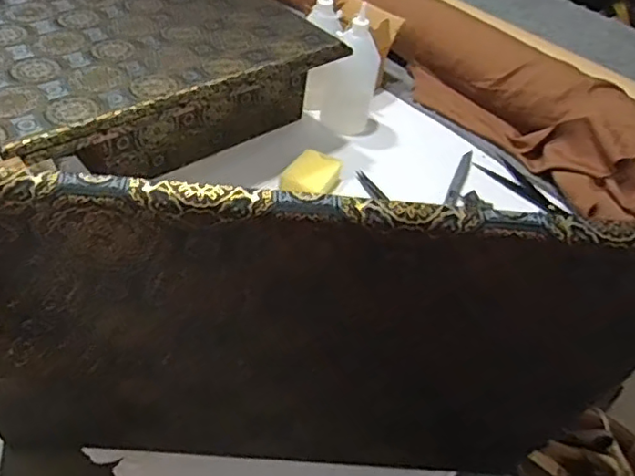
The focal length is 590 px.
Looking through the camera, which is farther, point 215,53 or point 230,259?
point 215,53

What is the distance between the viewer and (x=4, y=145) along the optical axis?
1.751 ft

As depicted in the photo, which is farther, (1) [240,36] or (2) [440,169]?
(2) [440,169]

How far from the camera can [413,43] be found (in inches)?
40.54

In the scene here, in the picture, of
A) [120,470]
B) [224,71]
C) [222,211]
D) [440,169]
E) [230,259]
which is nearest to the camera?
[222,211]

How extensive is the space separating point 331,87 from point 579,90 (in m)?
0.36

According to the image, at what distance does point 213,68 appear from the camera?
26.77 inches

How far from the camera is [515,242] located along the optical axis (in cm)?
28.6

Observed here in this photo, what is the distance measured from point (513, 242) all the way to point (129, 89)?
480mm

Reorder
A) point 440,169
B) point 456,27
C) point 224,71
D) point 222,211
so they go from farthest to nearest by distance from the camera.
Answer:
point 456,27, point 440,169, point 224,71, point 222,211

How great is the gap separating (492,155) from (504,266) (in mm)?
641

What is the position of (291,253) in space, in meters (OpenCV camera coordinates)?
(-0.013, 0.007, 0.297)

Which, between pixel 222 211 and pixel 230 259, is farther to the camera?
pixel 230 259

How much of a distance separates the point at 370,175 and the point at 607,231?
0.56 meters

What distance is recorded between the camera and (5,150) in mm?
529

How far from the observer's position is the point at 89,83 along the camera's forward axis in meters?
0.62

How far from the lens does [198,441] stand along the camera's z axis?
0.52 m

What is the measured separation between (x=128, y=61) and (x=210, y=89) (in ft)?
0.35

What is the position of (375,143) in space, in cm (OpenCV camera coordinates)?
(8.8, -14.6, 90.2)

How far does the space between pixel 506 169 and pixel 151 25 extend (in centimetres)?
54.5

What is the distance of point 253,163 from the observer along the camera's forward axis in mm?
901

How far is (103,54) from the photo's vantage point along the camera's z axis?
668 mm

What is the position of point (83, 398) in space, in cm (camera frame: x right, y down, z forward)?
(-17.6, 11.9, 44.8)
